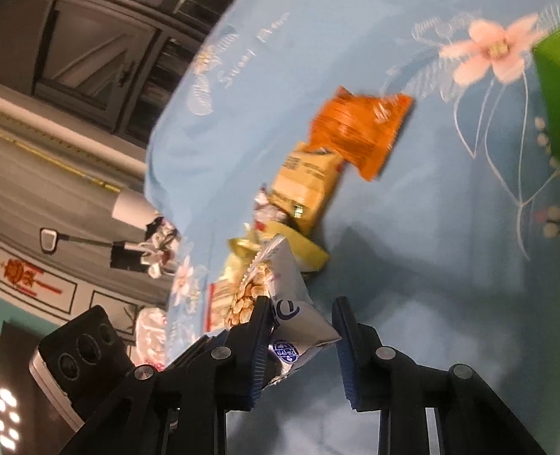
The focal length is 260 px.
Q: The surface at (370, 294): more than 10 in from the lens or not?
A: No.
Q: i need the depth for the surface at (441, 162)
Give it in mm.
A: 145 mm.
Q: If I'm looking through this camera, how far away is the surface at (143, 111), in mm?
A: 1073 mm.
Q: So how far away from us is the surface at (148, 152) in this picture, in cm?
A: 61.1 cm.
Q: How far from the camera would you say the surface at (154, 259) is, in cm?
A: 70.7 cm.
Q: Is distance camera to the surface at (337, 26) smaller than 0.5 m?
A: Yes.
